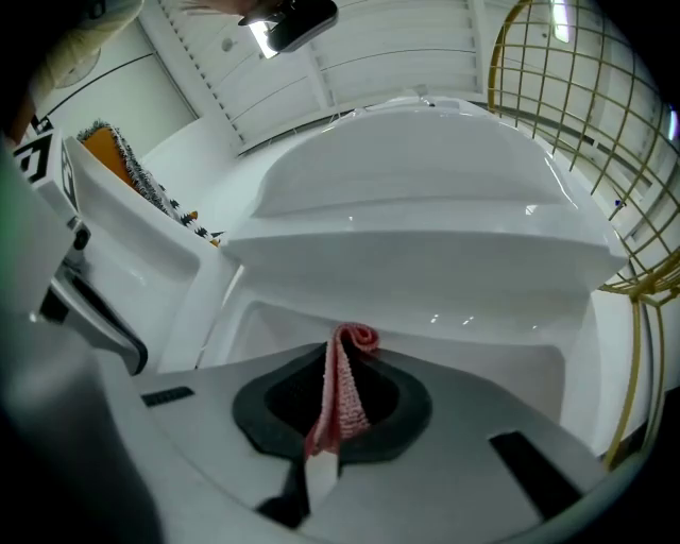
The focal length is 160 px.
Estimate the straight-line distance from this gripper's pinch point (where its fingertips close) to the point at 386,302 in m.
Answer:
0.050

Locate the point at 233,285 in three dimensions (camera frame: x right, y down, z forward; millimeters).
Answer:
(-104, 16, 140)

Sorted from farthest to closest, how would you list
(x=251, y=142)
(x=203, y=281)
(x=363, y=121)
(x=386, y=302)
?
(x=251, y=142) > (x=203, y=281) > (x=386, y=302) > (x=363, y=121)

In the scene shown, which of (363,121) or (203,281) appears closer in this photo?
(363,121)

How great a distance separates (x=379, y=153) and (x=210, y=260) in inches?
6.26

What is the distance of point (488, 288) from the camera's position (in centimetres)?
6.6

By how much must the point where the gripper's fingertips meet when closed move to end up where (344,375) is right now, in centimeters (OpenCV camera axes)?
(1.0, 0.4, -3.0)

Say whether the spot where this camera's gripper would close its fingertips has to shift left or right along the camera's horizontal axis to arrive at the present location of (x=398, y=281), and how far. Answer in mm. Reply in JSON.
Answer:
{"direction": "right", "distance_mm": 40}

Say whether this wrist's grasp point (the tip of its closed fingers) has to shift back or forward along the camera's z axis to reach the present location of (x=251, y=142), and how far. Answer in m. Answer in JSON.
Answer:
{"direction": "forward", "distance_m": 1.992}

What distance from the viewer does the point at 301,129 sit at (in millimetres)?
1873

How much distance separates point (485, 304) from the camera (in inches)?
2.67

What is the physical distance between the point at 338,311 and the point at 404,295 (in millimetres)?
42

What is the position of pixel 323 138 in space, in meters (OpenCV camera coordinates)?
(-0.009, -0.069, 0.072)

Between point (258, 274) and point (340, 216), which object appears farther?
point (258, 274)

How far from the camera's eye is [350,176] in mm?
71

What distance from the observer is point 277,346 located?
15.5 cm

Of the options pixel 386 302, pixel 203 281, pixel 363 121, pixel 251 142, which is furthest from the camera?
pixel 251 142

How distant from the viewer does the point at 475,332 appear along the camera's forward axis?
0.217 feet

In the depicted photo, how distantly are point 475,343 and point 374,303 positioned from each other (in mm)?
62

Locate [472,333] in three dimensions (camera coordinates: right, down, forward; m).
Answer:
(0.070, 0.034, 0.067)

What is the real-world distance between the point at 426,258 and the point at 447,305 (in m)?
0.033

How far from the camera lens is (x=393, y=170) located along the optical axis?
0.205 ft

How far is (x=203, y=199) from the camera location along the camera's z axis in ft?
5.576

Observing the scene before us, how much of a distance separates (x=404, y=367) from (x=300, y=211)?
0.320 ft

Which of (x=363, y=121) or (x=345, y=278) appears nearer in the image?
(x=363, y=121)

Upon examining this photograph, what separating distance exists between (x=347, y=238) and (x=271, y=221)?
5.8cm

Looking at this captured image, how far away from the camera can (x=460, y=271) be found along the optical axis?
0.213 feet
